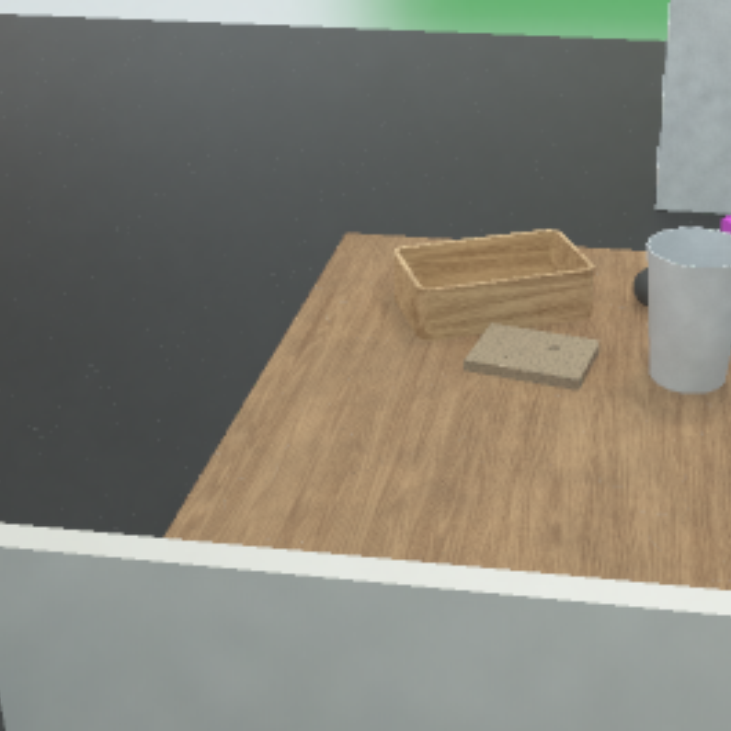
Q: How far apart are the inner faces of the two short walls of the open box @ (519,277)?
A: 7.1 in
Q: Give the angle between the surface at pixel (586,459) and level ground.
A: 0 degrees
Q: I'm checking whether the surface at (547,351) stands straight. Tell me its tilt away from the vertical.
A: 90 degrees
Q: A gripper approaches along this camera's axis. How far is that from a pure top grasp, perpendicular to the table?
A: 61 degrees
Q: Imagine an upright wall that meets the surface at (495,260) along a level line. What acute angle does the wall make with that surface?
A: 0 degrees
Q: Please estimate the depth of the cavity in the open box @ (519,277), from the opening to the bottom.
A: 2.0 in
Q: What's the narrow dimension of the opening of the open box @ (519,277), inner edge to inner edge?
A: 4.2 in
